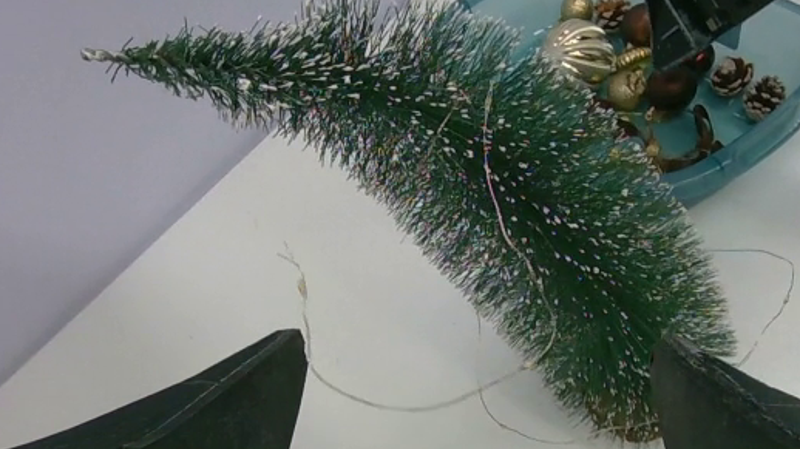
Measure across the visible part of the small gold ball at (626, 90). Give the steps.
Actual size ~ 3.8 cm
Edge pixels: (626, 71), (626, 110)
Size in the image = 110 - 71 = 39 px
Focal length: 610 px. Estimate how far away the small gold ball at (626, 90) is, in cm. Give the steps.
Distance = focal length * actual size / size in the image = 610 * 3.8 / 39 = 59.4 cm
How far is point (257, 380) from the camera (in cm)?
12.0
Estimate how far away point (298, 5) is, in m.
0.723
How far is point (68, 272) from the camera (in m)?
0.658
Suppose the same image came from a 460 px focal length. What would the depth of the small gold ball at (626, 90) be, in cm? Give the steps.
Distance = focal length * actual size / size in the image = 460 * 3.8 / 39 = 44.8 cm
